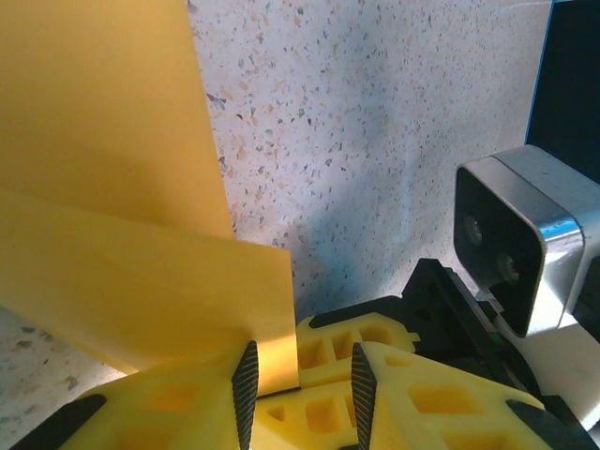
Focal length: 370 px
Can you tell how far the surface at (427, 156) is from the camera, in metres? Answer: Around 0.23 metres.
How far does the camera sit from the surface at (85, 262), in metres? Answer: Roughly 0.07 metres.
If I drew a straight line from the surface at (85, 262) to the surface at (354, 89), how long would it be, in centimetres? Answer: They're about 12 centimetres apart.
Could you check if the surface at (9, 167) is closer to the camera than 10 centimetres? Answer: Yes
